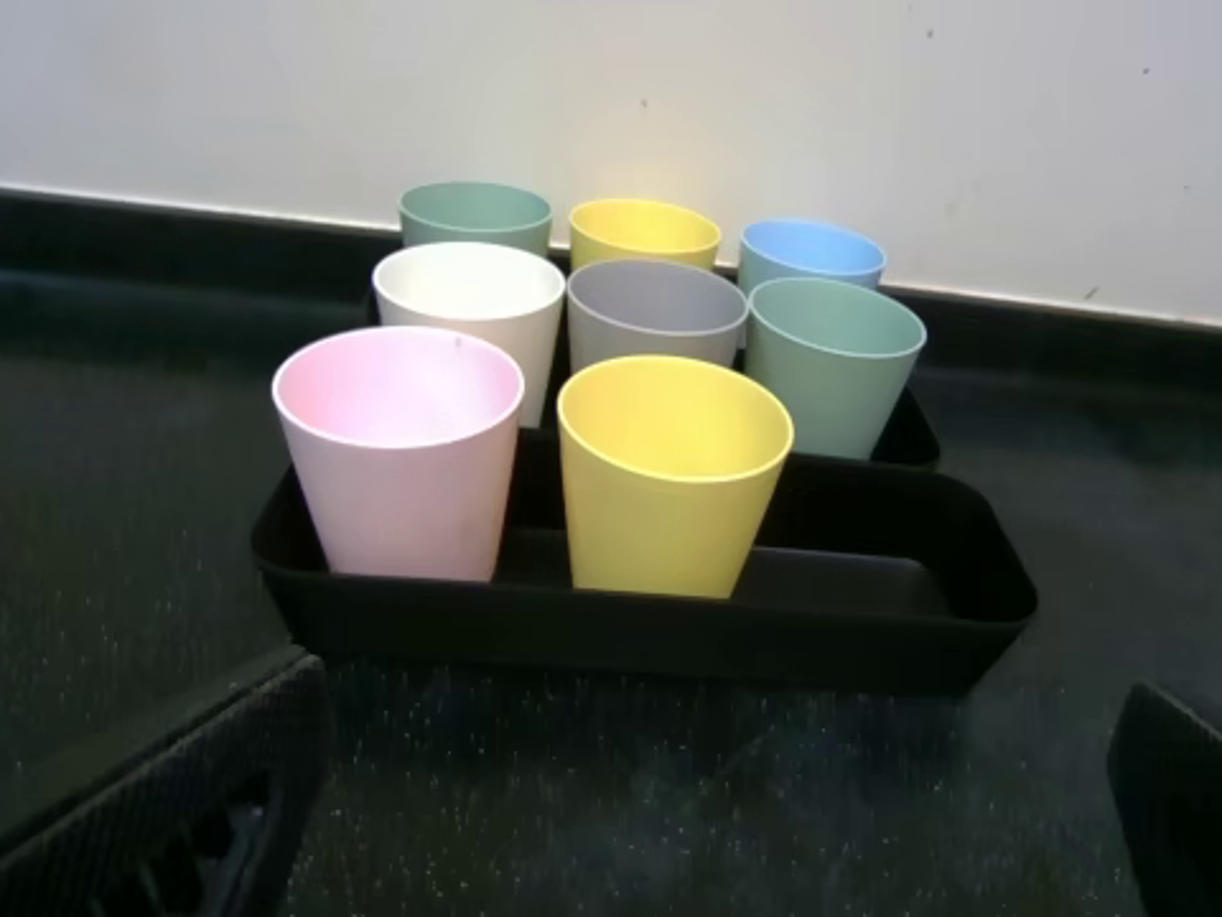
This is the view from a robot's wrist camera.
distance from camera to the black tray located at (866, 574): 35.2 cm
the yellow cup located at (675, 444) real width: 6.6 cm
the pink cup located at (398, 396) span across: 6.7 cm
